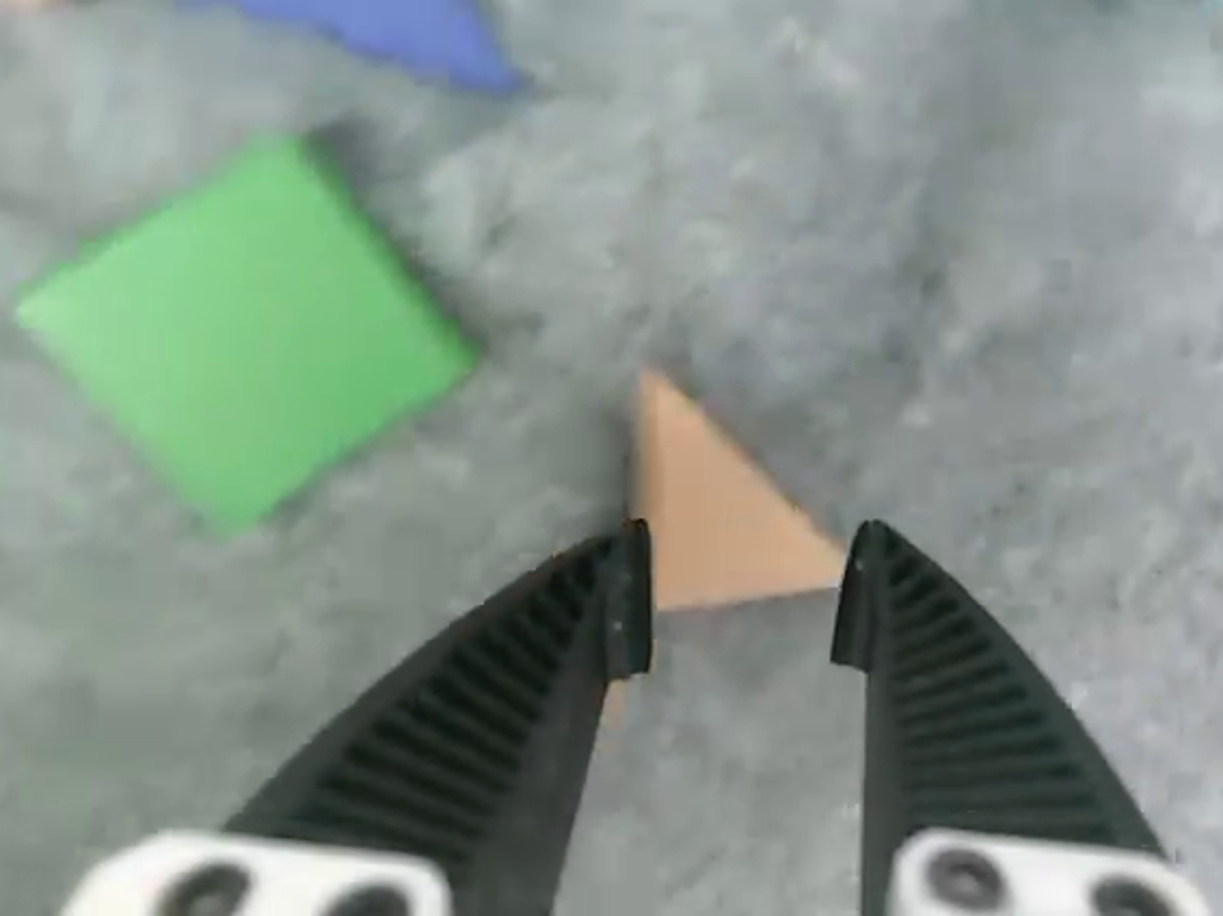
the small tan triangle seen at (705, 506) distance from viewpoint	0.139 meters
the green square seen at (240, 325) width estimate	0.038 meters
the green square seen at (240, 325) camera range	0.116 meters
